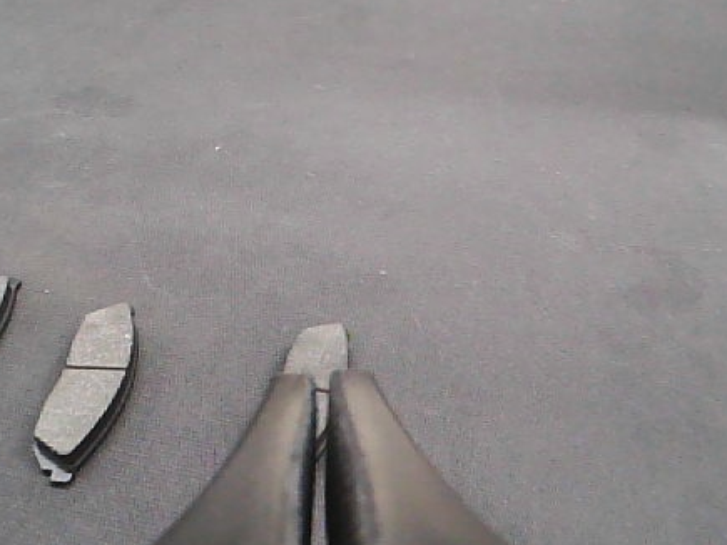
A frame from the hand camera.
Between pixel (682, 223) and pixel (248, 392), the greater distance from the camera belongs to pixel (682, 223).
Of pixel (401, 191) and pixel (228, 29), the more distant from the viewpoint is pixel (228, 29).
The z-distance from the camera to pixel (7, 223) is 52.5 centimetres.
The camera is separated from pixel (239, 450) by 9.1 centimetres.
The estimated distance from pixel (682, 223) to pixel (57, 243) is 40.7 centimetres.
